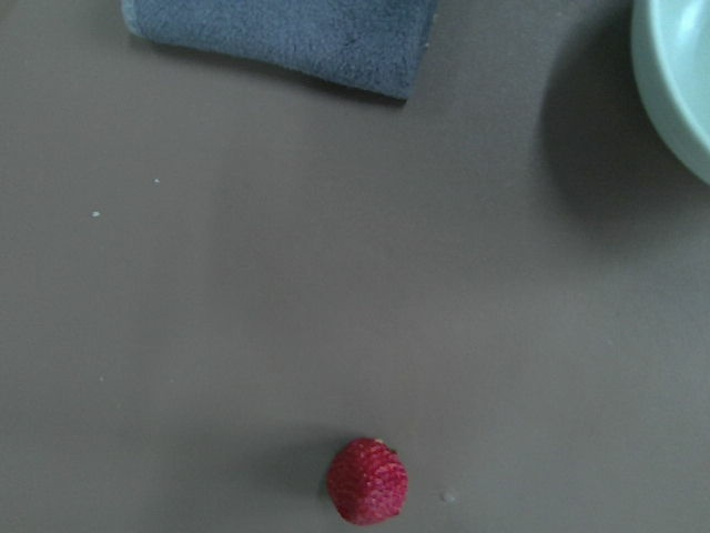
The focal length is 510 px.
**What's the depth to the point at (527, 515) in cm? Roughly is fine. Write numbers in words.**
twenty-one centimetres

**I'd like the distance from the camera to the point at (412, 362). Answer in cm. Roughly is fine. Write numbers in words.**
twenty-two centimetres

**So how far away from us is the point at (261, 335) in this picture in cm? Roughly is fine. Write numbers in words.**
twenty-two centimetres

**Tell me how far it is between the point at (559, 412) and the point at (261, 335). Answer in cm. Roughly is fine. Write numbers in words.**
thirteen centimetres

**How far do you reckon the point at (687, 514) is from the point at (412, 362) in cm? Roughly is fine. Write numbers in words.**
thirteen centimetres

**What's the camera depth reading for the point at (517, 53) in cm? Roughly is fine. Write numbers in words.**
twenty-one centimetres

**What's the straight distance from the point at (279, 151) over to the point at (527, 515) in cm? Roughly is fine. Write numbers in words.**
eighteen centimetres

